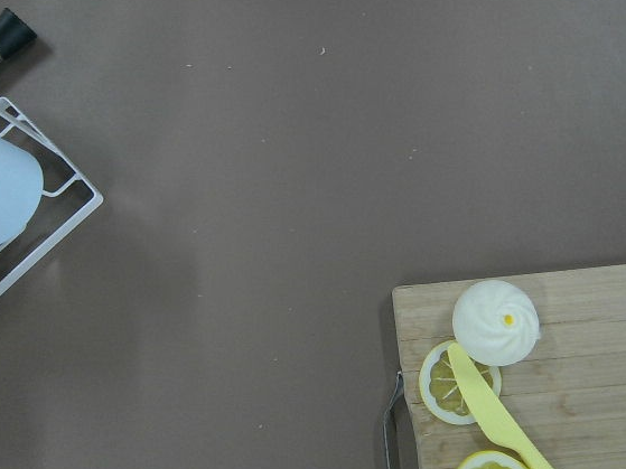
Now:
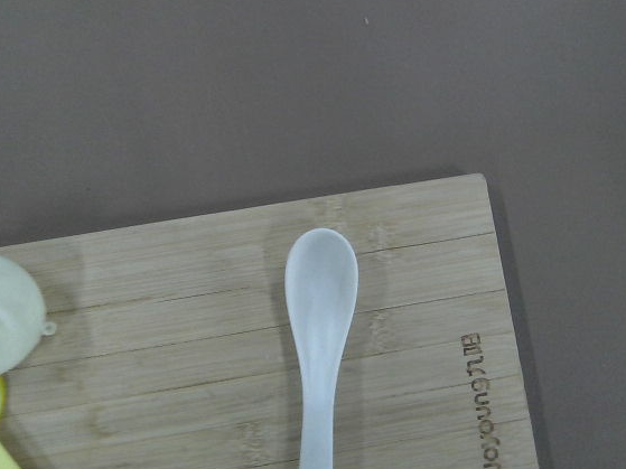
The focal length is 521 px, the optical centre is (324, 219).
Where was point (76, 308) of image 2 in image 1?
[544, 323]
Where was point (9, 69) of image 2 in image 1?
[470, 160]
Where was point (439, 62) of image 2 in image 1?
out of view
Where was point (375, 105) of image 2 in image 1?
out of view
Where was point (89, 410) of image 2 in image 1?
[558, 395]
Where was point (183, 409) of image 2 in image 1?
[624, 400]
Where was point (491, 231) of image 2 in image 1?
out of view
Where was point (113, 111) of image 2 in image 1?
[543, 190]
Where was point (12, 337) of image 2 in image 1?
[534, 336]
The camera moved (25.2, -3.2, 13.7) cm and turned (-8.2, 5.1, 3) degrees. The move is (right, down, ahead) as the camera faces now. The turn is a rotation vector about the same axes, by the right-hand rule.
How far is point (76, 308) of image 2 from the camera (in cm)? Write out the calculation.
Same point in image 1: (544, 323)
Lens distortion: small
With the camera's turn undone = (544, 323) rotated by (8.2, -5.1, -3) degrees = (491, 235)
Disparity in x = 491 − 76 = 415 px
Pixels from centre = 491 − 324 = 167 px
Depth = (focal length × move right − pixels from centre × move ahead) / disparity = (521 × 25.2 − 167 × 13.7) / 415 = (13129.2 − 2287.9) / 415 = 10841.3 / 415 = 26.1 cm
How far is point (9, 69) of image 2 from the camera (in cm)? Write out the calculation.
Same point in image 1: (470, 160)
Lens distortion: small
With the camera's turn undone = (470, 160) rotated by (8.2, -5.1, -3) degrees = (419, 78)
Disparity in x = 419 − 9 = 410 px
Pixels from centre = 419 − 324 = 95 px
Depth = (focal length × move right − pixels from centre × move ahead) / disparity = (521 × 25.2 − 95 × 13.7) / 410 = (13129.2 − 1301.5) / 410 = 11827.7 / 410 = 28.8 cm
